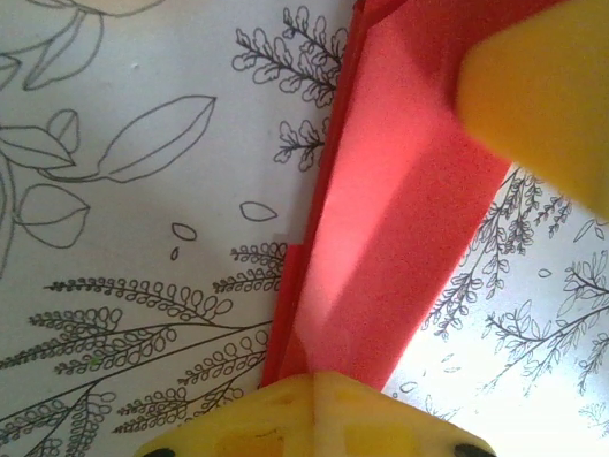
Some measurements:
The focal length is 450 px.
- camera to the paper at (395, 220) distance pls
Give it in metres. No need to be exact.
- 0.09 metres
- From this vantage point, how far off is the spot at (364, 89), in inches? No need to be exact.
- 3 inches
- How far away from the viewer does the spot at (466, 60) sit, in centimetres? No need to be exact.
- 8 centimetres
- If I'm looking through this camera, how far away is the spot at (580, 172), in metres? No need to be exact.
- 0.06 metres
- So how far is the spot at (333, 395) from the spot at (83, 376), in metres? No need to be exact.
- 0.04 metres
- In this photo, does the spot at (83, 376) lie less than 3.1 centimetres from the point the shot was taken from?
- no
